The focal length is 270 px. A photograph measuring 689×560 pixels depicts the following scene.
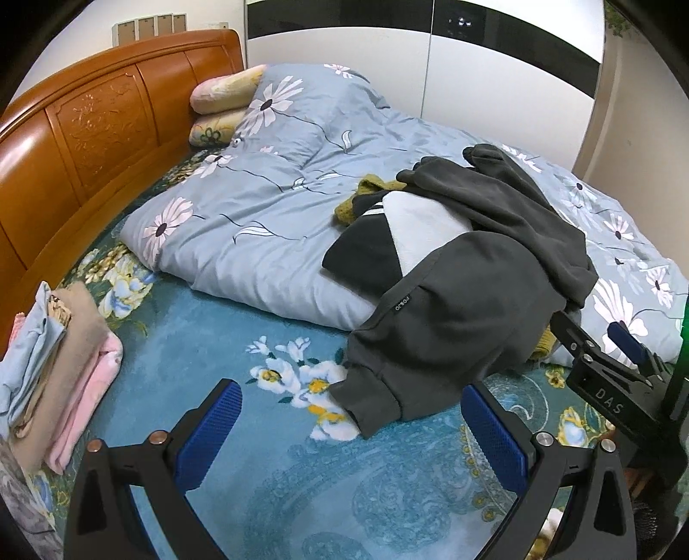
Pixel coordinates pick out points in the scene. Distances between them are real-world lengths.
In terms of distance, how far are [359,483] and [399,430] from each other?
3.11 inches

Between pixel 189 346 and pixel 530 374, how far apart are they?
1.654ft

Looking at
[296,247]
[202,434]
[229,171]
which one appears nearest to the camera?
[202,434]

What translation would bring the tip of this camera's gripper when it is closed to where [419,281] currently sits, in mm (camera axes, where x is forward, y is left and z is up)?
(144, -75, 54)

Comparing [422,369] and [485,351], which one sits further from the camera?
[422,369]

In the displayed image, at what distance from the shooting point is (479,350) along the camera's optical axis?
24.6cm

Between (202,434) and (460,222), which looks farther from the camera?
(460,222)

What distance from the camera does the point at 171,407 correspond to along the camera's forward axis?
0.27 meters

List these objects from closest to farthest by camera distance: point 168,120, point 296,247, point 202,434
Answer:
point 202,434 → point 296,247 → point 168,120

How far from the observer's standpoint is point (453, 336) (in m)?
0.26

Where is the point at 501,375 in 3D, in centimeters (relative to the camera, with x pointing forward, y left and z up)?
(32.0, -21.5, -10.6)

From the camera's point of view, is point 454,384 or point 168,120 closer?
point 454,384

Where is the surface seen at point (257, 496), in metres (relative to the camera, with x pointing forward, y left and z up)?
(0.221, 0.101, -0.216)

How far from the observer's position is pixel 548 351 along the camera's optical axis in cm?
26.0

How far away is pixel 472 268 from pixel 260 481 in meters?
0.33

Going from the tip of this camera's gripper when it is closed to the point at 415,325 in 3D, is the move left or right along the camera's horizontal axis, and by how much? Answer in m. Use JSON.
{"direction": "right", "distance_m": 0.071}

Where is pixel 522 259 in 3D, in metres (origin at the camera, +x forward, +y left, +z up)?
(0.273, -0.213, 0.051)

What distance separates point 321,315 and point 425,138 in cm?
79.2

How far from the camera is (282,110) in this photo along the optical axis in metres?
0.52

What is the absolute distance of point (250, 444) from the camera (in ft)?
0.85

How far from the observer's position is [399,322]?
277 millimetres

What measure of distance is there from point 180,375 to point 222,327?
9.6cm

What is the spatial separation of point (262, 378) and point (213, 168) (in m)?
0.47

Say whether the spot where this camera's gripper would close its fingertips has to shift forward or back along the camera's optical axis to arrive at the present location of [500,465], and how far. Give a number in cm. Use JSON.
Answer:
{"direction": "back", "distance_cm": 6.2}

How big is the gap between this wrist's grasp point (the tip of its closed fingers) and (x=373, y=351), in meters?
0.18

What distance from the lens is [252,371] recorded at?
31.8cm

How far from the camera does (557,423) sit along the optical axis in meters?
0.27
